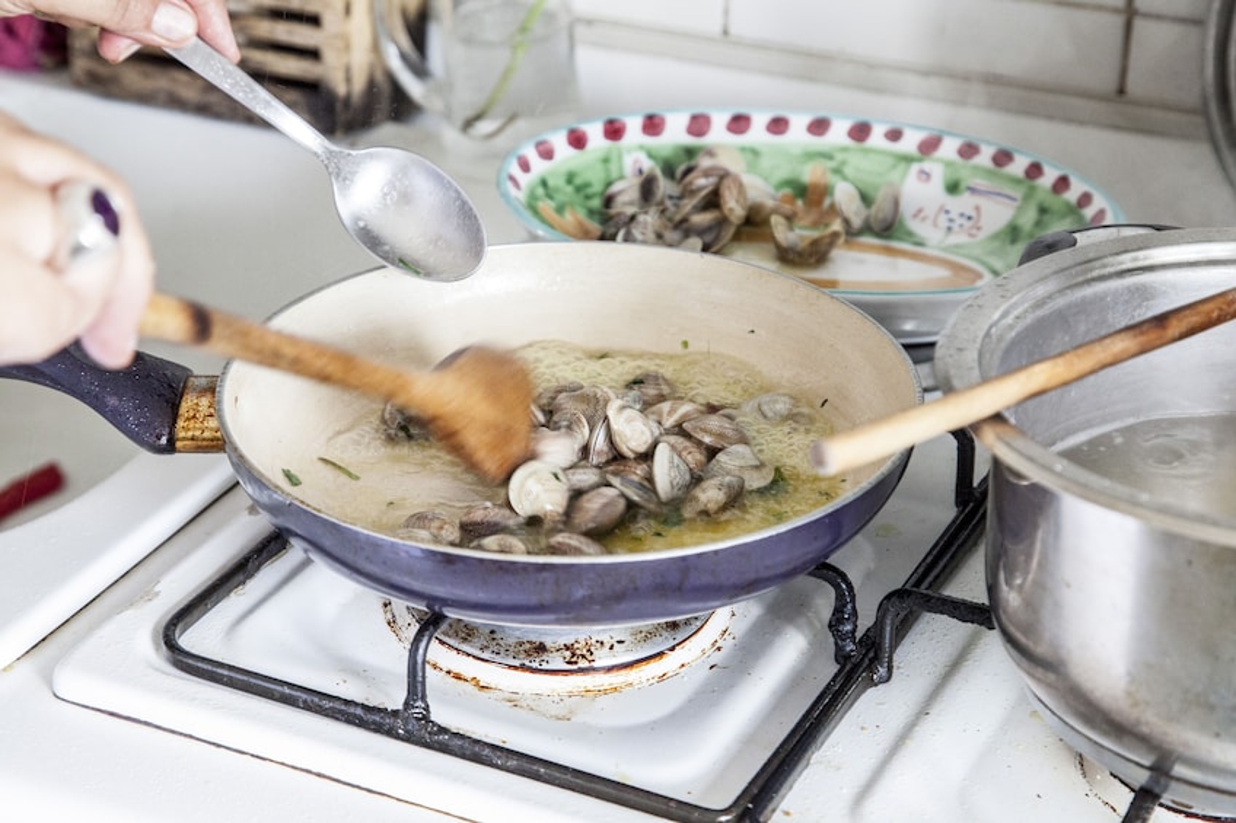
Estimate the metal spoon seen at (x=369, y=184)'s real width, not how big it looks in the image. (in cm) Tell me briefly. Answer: I'd estimate 4.0cm.
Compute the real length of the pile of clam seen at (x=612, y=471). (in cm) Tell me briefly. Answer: 16.5cm, roughly.
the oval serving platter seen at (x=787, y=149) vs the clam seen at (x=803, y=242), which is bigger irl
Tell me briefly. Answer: I'd go with the oval serving platter.
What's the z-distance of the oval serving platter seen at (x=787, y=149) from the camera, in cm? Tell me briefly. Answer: 116.3cm, roughly.
